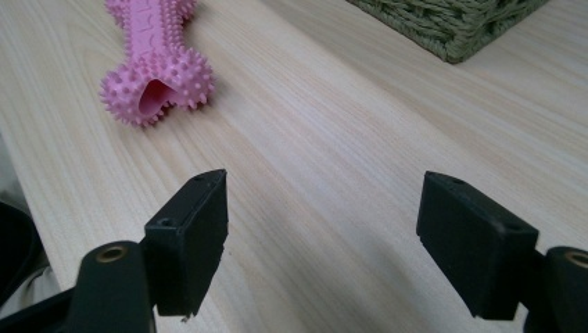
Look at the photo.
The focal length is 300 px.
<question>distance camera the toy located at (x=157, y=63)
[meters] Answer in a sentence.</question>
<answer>The estimated depth of the toy located at (x=157, y=63) from the camera is 0.155 m.</answer>
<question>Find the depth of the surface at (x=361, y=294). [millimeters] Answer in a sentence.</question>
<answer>The surface at (x=361, y=294) sits 117 mm from the camera.</answer>
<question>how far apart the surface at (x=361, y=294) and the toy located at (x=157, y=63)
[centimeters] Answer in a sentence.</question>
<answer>A straight line from the surface at (x=361, y=294) to the toy located at (x=157, y=63) would be 14.7 cm long.</answer>
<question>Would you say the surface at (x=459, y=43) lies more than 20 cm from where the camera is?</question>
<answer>no</answer>
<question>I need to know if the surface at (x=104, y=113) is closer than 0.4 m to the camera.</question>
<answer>yes</answer>
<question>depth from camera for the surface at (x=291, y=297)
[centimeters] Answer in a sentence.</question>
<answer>The camera sees the surface at (x=291, y=297) at a depth of 12.0 cm.</answer>
